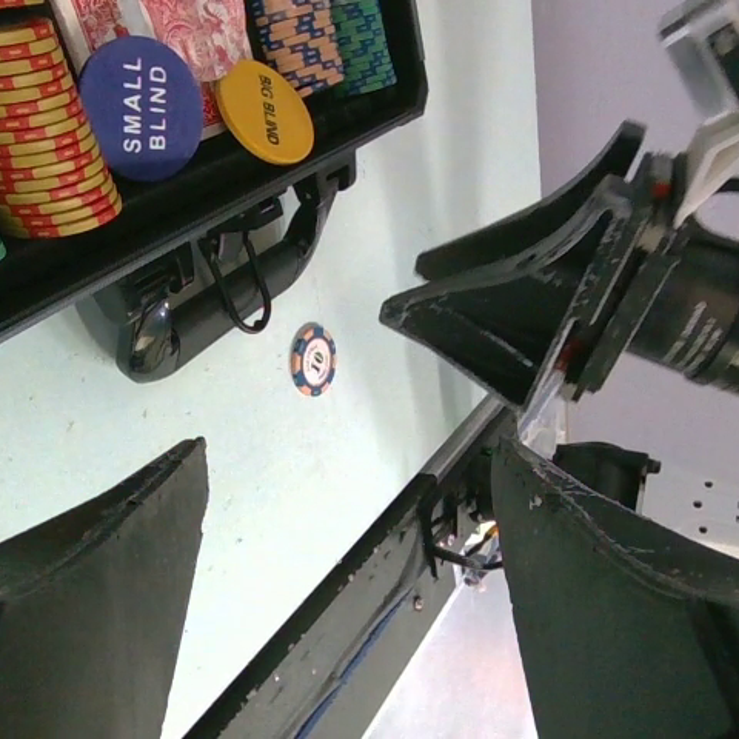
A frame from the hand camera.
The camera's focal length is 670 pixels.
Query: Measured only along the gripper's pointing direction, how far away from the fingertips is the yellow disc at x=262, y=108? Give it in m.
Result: 0.178 m.
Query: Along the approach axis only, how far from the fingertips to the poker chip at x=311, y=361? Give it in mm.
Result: 171 mm.
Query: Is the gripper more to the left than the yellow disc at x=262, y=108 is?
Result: No.
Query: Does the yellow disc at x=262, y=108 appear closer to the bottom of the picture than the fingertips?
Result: No.
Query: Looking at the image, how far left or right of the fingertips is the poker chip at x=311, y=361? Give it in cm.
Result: Left by 2.4 cm.
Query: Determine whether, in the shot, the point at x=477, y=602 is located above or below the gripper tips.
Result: Below.
